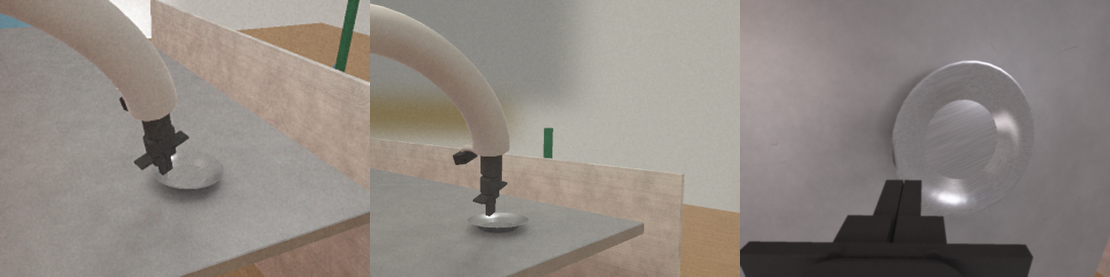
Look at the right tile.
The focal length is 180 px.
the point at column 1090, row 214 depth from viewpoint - 262 mm.
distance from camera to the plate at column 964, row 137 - 180 mm.
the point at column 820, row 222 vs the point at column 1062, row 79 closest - The point at column 820, row 222.
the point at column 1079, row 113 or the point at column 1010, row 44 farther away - The point at column 1079, row 113.
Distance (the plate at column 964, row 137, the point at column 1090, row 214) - 246 mm.
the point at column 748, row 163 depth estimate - 137 mm.
